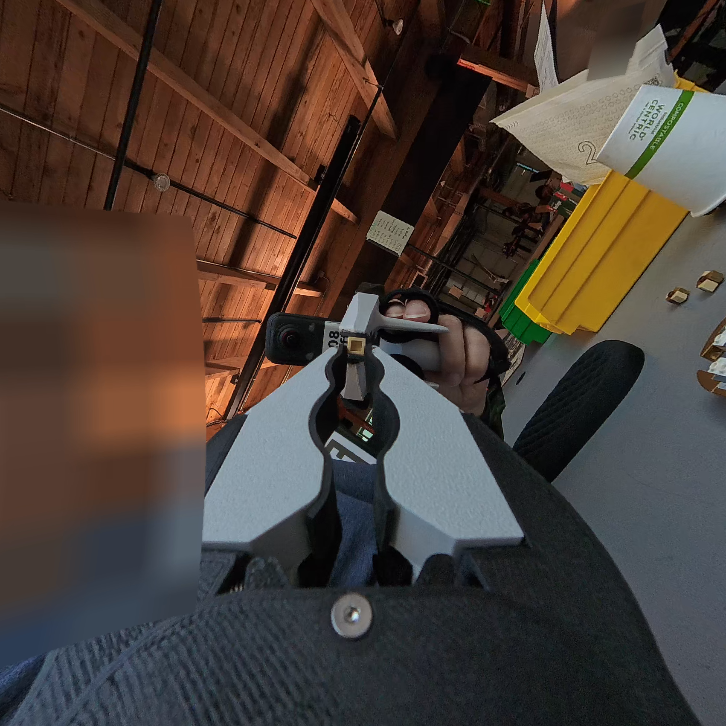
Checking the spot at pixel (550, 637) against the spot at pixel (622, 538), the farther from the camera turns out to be the spot at pixel (622, 538).
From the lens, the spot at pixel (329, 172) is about 3.99 m away.
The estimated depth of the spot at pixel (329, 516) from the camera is 0.08 m.
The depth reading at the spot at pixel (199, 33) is 2.46 m.
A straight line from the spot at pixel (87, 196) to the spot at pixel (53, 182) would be 0.20 m long.
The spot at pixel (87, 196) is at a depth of 2.35 m.
